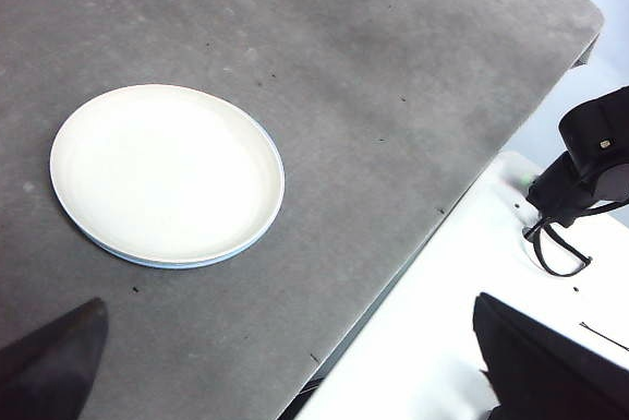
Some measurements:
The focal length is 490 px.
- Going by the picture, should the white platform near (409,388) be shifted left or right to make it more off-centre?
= right
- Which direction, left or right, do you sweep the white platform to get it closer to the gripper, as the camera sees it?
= left
